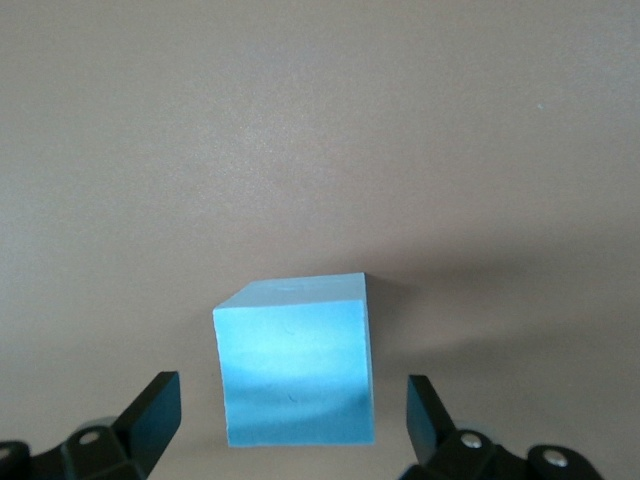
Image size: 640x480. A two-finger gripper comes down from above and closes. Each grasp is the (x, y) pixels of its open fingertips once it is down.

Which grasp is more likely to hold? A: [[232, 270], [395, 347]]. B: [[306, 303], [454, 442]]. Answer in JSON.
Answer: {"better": "A", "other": "finger_hits_object"}

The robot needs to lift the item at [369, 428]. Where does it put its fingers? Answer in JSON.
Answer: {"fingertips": [[210, 339], [402, 355]]}

